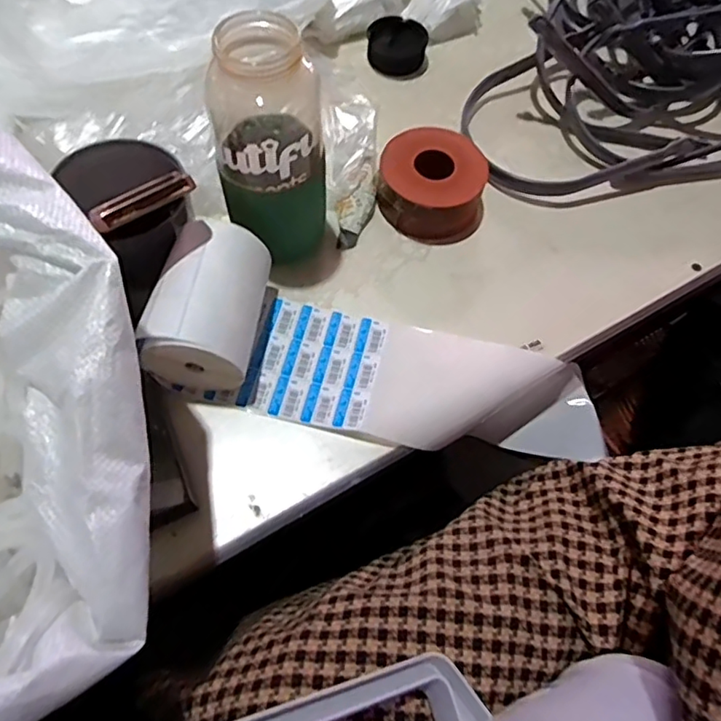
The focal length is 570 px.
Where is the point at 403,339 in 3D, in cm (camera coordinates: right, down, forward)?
(3.6, -1.8, 48.6)

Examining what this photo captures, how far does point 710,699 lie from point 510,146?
0.525m

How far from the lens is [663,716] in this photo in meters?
0.294

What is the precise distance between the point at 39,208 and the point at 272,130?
6.44 inches

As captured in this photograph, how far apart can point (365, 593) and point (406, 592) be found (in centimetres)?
2.7

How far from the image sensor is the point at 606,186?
1.926 ft

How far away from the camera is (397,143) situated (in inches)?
20.83

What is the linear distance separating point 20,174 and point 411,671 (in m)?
0.338

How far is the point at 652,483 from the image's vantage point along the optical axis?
0.422 meters

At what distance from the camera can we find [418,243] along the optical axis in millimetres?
542

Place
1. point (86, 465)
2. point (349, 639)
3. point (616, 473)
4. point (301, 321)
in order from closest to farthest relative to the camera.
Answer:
point (86, 465), point (349, 639), point (616, 473), point (301, 321)

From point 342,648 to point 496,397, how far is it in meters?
0.231

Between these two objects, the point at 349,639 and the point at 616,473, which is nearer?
the point at 349,639

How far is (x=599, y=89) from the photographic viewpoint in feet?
1.921

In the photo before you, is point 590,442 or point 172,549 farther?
point 590,442

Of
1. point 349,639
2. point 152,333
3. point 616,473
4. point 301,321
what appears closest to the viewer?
point 349,639

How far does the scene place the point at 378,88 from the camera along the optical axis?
0.634 metres

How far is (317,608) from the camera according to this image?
1.230 ft

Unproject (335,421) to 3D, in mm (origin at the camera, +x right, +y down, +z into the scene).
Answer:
(-20, 48, 449)

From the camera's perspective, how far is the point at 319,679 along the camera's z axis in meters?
0.328

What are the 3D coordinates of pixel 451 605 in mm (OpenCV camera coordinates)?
(58, 156, 363)

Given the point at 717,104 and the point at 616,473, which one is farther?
the point at 717,104

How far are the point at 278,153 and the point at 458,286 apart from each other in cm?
21.2
